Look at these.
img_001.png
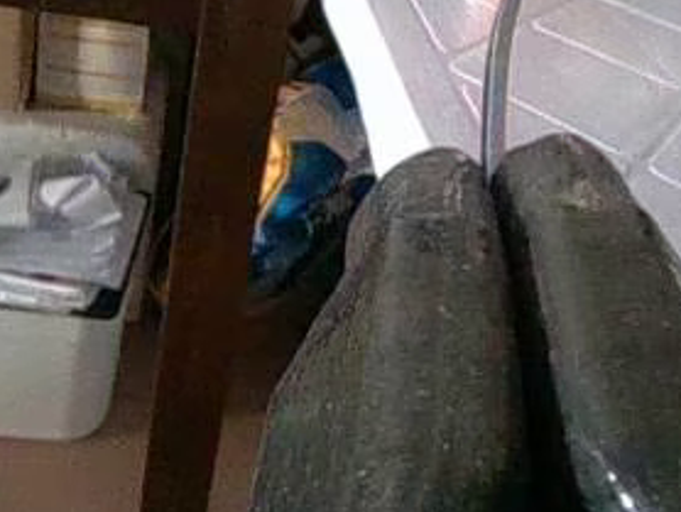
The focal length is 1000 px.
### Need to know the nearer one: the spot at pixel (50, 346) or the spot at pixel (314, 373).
The spot at pixel (314, 373).

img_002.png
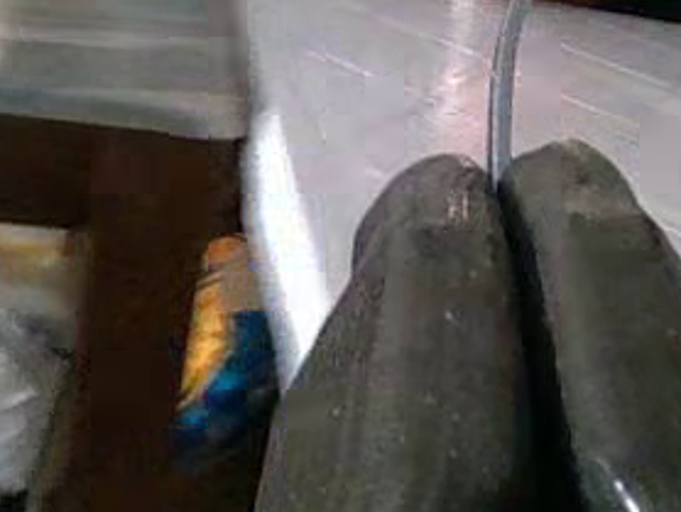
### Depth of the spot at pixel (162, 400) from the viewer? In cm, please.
62.5 cm.

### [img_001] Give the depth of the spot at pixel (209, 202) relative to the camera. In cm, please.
78.0 cm.

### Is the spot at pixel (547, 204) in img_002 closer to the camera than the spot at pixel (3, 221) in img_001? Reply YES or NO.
YES.

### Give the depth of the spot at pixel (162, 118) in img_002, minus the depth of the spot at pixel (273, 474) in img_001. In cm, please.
43.3 cm.

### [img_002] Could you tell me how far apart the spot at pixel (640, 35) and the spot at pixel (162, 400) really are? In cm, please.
49.0 cm.

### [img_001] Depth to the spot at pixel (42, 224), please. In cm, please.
107.4 cm.

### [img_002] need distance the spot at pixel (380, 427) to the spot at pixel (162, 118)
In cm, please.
45.3 cm.

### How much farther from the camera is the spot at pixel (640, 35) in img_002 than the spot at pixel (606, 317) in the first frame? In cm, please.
74.2 cm.

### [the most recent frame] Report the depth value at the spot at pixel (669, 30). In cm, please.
84.8 cm.

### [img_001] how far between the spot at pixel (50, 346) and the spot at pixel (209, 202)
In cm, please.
39.7 cm.

